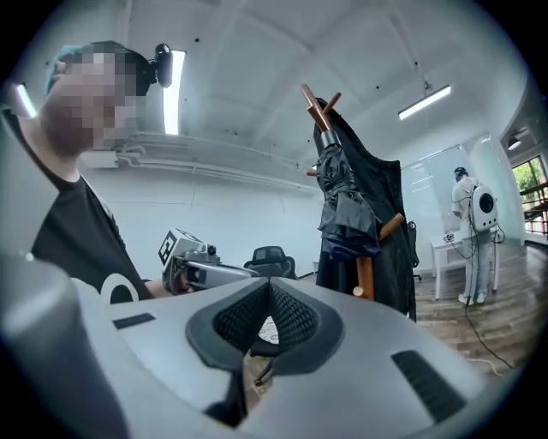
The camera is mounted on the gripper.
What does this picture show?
A wide-angle view past a gripper's jaws shows dark items hanging on a wooden stand in a white room with two people.
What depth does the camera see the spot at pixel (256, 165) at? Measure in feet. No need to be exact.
approximately 11 feet
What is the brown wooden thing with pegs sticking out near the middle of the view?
A coat rack
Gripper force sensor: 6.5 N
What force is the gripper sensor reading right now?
6.5 N
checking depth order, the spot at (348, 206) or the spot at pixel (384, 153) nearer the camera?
the spot at (348, 206)
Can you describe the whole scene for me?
A gripper's pale jaws with black textured pads fill the foreground of a bright room with white walls and long ceiling lights. A person in a dark T-shirt stands on the left, and dark fabric items hang from a wooden stand near the middle. On the right, another person wearing a white device on their back stands by a white table, with a window at the edge.
